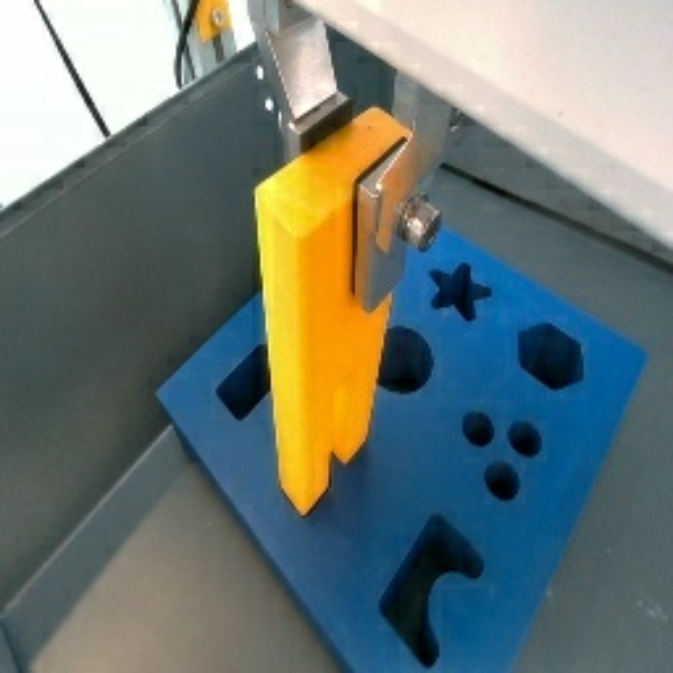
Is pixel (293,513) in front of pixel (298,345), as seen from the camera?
No.
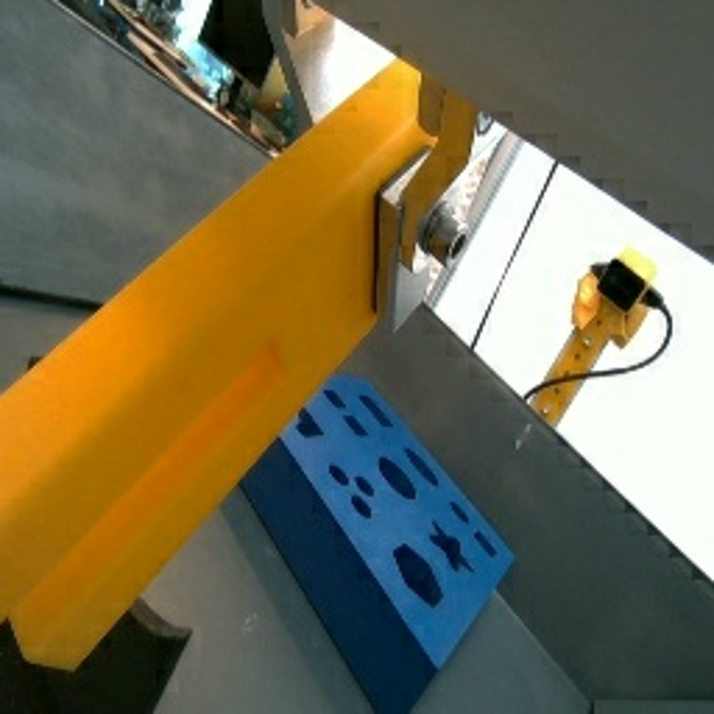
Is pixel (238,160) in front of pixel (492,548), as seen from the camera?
No.
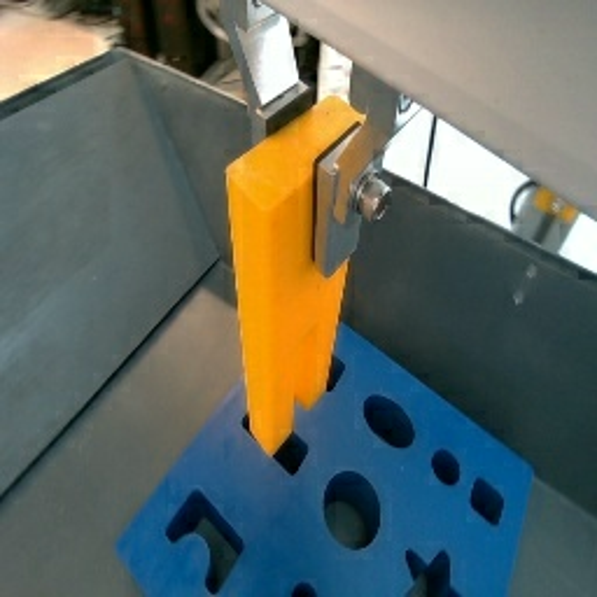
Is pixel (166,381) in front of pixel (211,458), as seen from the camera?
No.
